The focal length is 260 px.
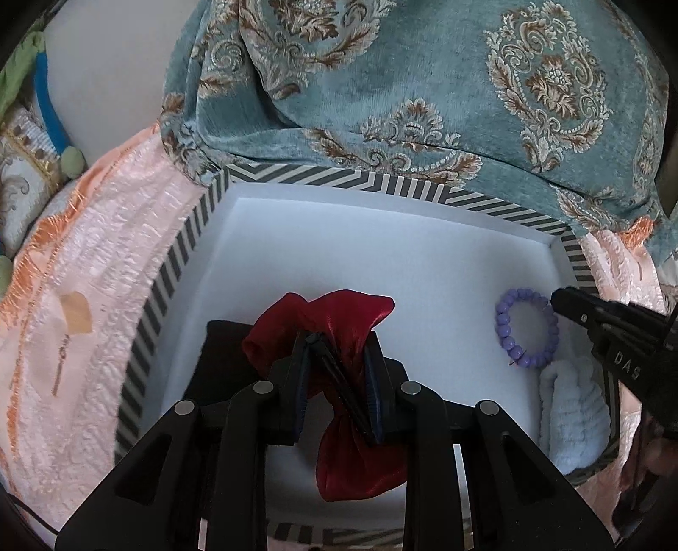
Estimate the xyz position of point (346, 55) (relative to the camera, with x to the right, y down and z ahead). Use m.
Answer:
(0.011, -0.227, 0.195)

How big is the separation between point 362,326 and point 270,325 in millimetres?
41

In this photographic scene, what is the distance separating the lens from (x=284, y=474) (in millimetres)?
107

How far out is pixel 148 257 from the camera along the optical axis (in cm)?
18.1

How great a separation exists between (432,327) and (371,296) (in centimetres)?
6.2

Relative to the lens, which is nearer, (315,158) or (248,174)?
(248,174)

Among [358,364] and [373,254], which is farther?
[373,254]

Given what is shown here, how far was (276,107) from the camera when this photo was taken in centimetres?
23.6

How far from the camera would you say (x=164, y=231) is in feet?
0.65

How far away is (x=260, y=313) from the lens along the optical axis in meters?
0.16

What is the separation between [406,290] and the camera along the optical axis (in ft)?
0.56

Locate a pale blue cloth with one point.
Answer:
[572, 416]

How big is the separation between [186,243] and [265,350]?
9.7cm

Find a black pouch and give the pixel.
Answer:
[225, 360]

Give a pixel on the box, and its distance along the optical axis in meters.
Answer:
[382,182], 0.188 meters

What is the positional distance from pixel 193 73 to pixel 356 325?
0.30 m

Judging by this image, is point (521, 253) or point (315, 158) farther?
point (315, 158)

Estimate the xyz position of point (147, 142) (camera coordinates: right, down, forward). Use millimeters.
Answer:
(-243, -175, 239)

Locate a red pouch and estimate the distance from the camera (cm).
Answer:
(339, 322), 11.2 cm

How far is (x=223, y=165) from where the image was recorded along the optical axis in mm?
226

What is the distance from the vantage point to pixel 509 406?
0.13m
